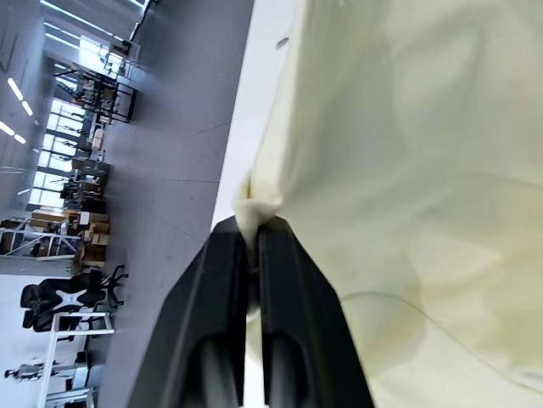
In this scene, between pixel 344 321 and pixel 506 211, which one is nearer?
pixel 344 321

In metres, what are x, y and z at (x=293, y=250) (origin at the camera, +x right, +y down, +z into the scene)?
(0.006, 0.009, 0.068)

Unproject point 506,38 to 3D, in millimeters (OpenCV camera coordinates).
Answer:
(146, -109, 155)

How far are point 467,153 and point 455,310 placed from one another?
9.8cm

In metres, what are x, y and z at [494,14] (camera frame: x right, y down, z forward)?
(0.145, -0.130, 0.162)

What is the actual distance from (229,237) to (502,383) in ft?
0.57

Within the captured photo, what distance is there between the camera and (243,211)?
0.08 m

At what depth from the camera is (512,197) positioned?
146 millimetres

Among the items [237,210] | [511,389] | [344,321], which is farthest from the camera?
[511,389]

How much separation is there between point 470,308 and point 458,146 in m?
0.10

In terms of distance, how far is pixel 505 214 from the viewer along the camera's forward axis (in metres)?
0.15

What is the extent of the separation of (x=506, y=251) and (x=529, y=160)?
52 mm

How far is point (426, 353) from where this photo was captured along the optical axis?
16.3cm

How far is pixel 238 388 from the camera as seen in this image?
64 mm

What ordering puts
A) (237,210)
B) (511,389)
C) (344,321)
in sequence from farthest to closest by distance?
(511,389) > (237,210) > (344,321)

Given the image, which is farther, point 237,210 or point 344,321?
point 237,210

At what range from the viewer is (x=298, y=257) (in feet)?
0.22

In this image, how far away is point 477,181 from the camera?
0.16m

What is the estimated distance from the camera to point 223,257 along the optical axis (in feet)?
0.22

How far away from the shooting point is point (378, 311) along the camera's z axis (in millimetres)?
185

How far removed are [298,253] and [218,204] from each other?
46.5 cm

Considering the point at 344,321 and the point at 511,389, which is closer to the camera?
the point at 344,321

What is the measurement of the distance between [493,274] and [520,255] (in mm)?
17
